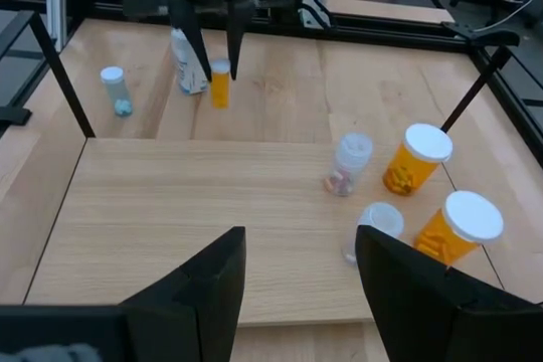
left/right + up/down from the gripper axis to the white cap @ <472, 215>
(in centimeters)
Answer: 14.9 cm right / 5.8 cm down
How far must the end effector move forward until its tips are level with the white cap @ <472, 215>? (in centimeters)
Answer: Roughly 13.5 cm
